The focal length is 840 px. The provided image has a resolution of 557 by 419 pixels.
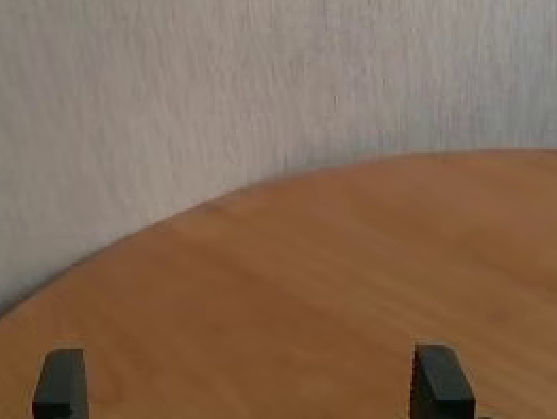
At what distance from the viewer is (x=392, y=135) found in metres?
0.603

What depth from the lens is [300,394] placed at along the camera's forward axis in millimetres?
399

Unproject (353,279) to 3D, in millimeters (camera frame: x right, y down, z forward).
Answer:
(40, 37, 463)

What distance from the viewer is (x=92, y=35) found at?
0.456m

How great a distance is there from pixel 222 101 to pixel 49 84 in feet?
0.367

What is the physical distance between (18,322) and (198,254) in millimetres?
111

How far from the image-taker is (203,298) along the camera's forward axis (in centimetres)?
46.6

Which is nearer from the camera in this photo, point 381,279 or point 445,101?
point 381,279

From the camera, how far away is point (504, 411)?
1.240ft

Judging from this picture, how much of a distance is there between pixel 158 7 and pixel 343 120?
163 mm

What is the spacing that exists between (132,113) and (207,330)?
138mm

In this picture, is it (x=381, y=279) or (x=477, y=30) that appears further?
(x=477, y=30)

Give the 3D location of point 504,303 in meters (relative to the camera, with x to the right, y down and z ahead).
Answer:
(0.111, 0.046, 0.432)

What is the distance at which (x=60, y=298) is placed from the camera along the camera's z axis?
48.2cm

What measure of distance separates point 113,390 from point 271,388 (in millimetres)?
79

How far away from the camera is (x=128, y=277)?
49.1cm

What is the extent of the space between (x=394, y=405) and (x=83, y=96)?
0.237 m

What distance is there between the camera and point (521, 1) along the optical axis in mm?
611

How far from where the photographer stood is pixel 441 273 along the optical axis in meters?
0.457

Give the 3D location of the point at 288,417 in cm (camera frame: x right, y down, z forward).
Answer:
(0.3, 9.4, 39.0)
